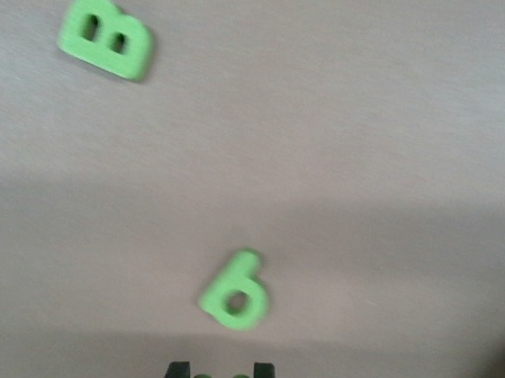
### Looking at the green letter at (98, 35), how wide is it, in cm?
2.2 cm

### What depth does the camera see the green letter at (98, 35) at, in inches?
6.8 in

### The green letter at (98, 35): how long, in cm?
3.3 cm

